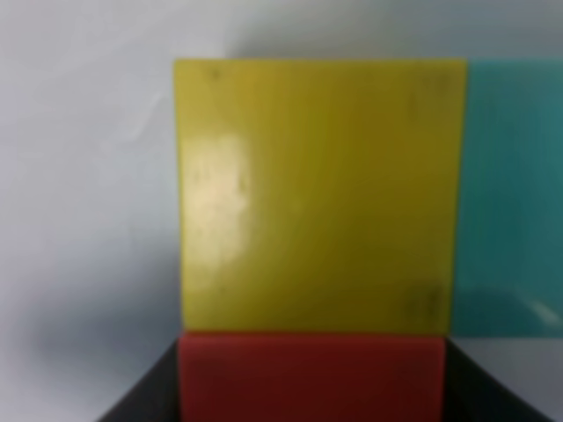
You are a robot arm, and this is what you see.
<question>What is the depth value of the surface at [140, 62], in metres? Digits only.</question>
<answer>0.112</answer>
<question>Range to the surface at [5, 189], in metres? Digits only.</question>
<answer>0.116</answer>
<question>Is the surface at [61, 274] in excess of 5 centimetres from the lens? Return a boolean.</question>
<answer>True</answer>
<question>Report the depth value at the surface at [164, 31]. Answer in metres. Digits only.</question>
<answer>0.109</answer>
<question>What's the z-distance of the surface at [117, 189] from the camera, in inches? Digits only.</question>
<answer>4.6</answer>
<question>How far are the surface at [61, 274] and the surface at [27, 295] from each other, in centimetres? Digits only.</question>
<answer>0.9</answer>
